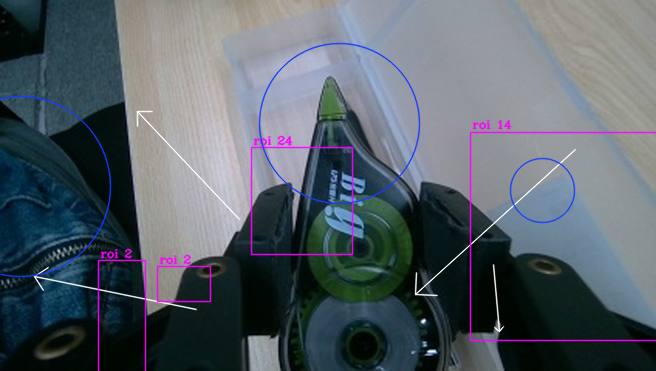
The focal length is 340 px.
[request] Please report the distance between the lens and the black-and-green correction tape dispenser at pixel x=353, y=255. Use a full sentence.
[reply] Judging by eye, the black-and-green correction tape dispenser at pixel x=353, y=255 is 0.090 m from the camera.
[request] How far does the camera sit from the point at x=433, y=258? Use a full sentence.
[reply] The point at x=433, y=258 lies at roughly 0.086 m from the camera.
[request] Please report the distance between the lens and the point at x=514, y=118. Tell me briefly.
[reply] The point at x=514, y=118 is at a depth of 0.190 m.
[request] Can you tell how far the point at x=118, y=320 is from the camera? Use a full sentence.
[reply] The distance from the camera to the point at x=118, y=320 comes out to 0.211 m.
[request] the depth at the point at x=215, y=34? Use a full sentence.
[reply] The distance between the lens and the point at x=215, y=34 is 0.226 m.
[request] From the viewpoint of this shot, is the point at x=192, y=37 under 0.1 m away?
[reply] No.
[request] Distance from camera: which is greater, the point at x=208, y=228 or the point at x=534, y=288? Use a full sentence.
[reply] Of the point at x=208, y=228 and the point at x=534, y=288, the more remote from the camera is the point at x=208, y=228.
